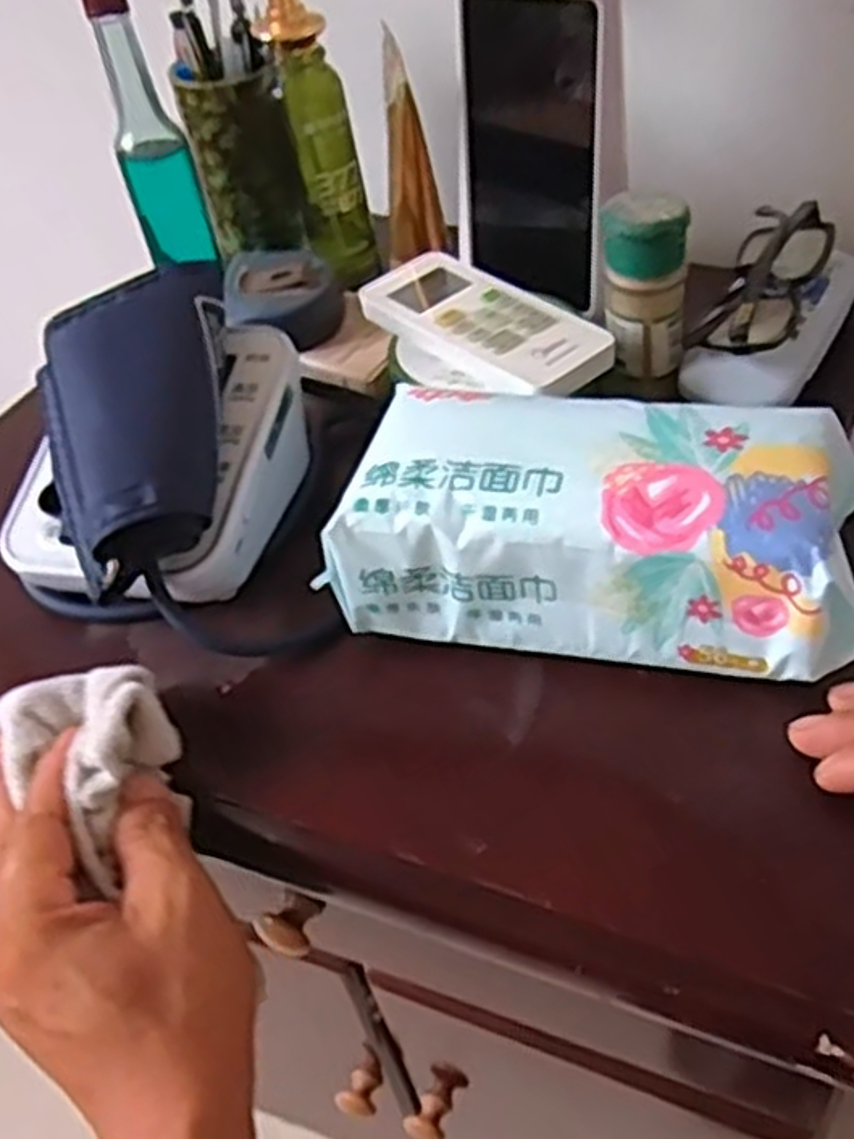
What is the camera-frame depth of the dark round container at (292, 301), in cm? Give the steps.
Opposite edges: (224, 303), (345, 303)
Real size across the view ≈ 6.6 cm
Apparent size = 345 - 224 = 121 px
Focal length ≈ 1050 px
Depth = focal length × real size / apparent size = 1050 × 6.6 / 121 = 57.3 cm
